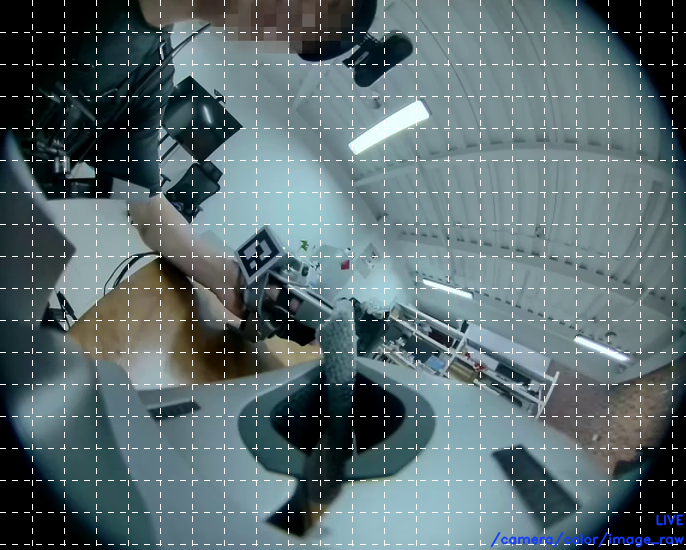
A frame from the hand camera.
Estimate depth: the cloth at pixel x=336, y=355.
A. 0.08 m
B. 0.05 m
A. 0.08 m
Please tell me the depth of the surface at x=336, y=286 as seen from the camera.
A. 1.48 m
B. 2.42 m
B. 2.42 m
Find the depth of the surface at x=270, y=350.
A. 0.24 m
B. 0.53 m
A. 0.24 m
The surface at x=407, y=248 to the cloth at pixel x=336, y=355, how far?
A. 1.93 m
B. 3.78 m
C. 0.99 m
B. 3.78 m
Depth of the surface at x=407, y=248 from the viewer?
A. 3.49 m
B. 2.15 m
A. 3.49 m
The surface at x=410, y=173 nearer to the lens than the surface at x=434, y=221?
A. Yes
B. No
A. Yes
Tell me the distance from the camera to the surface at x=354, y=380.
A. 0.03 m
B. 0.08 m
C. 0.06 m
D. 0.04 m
B. 0.08 m
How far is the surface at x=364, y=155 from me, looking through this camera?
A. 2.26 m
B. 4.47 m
A. 2.26 m
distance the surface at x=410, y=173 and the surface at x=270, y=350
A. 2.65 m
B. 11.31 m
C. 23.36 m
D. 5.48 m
A. 2.65 m
